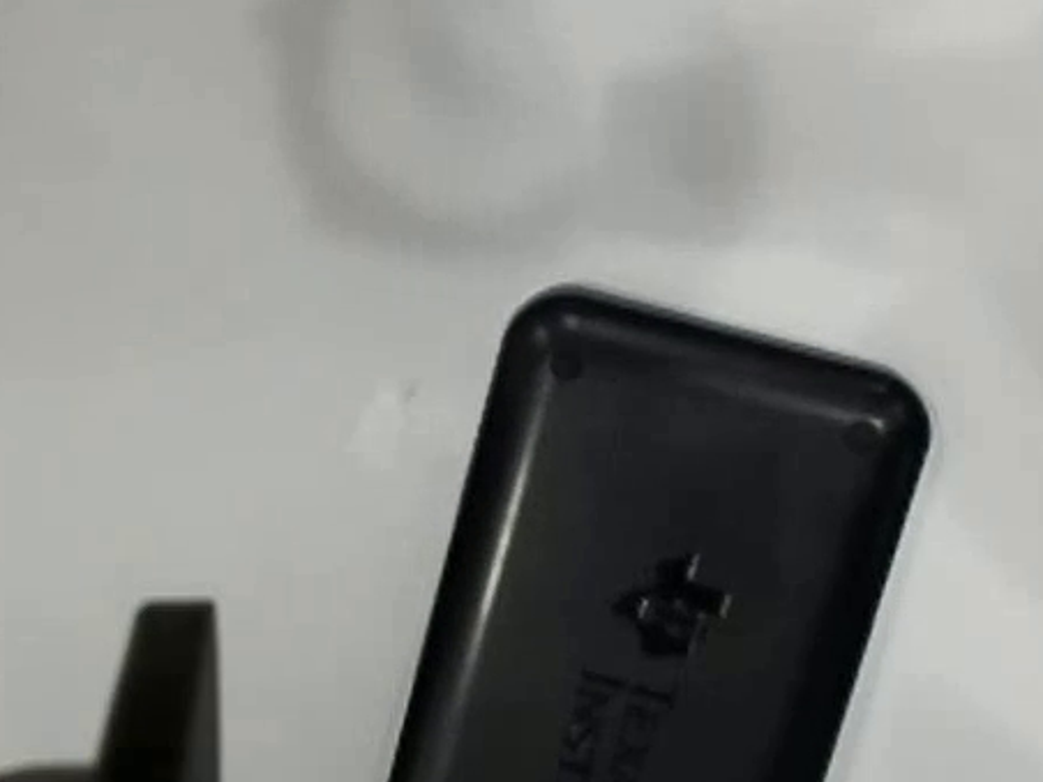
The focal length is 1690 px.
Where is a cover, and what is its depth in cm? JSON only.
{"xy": [644, 653], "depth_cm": 34.1}
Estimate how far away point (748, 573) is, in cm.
33.4
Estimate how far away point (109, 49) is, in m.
0.340
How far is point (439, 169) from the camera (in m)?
0.335
